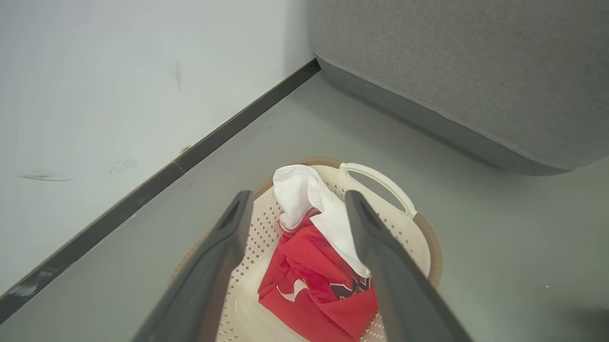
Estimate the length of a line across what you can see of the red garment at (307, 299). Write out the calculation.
Actual span: about 12.7 cm
Edges: (285, 322), (345, 262)
Span in pixels = sqrt((345 - 285)^2 + (322 - 262)^2) = 85 px
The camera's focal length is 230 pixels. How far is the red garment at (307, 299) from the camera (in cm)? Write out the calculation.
Distance = focal length * actual span / span in pixels = 230 * 12.7 / 85 = 34.4 cm
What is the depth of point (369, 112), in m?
0.607
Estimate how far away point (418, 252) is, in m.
0.287
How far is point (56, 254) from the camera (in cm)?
40.7
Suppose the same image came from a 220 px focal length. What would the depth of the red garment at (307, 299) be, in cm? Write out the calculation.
Distance = focal length * actual span / span in pixels = 220 * 12.7 / 85 = 32.9 cm
